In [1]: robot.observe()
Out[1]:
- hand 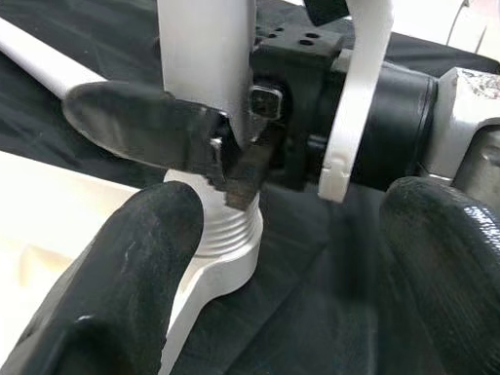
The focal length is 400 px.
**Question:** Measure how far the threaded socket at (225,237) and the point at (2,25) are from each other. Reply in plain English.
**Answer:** They're about 35.7 centimetres apart.

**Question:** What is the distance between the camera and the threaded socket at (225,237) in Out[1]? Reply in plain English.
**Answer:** Around 20.0 centimetres.

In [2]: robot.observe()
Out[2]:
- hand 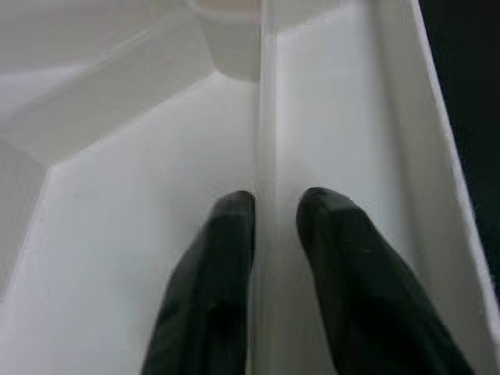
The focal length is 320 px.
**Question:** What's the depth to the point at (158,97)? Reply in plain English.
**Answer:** Depth: 16.6 centimetres.

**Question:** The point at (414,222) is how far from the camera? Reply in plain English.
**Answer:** Estimated at 10.2 centimetres.

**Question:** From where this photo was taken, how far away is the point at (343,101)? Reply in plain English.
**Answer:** Somewhere near 13.4 centimetres.

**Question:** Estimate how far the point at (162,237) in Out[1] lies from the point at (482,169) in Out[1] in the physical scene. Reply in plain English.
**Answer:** Around 9.7 centimetres.

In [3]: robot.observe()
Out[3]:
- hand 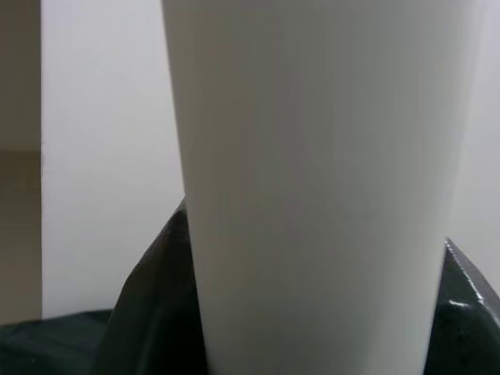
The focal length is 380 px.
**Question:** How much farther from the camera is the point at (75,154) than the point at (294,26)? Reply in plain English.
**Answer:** About 38.7 centimetres further away.

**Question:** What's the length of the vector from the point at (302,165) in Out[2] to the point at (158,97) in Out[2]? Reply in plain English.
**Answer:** I'd say 8.7 centimetres.

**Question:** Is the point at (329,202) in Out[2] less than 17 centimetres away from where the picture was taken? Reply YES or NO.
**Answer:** YES.

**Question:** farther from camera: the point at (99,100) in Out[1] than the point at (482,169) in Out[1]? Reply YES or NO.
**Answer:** YES.

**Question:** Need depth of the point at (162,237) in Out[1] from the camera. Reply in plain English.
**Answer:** About 7.8 centimetres.

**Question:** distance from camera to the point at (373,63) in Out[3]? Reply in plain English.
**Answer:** The camera is 4.6 centimetres from the point at (373,63) in Out[3].

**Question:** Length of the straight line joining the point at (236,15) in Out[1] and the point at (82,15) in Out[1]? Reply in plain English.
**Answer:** I'd say 41.6 centimetres.

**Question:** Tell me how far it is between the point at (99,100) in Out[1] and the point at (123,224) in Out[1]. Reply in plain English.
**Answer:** approx 8.8 centimetres

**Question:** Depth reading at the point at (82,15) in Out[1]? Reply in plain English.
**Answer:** Estimated at 47.6 centimetres.

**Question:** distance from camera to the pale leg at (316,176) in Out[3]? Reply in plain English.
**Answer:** 5.1 centimetres, roughly.

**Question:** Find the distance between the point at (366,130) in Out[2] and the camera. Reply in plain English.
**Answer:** I'd estimate 12.4 centimetres.

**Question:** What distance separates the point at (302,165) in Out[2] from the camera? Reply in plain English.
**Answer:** It's about 12.9 centimetres away.

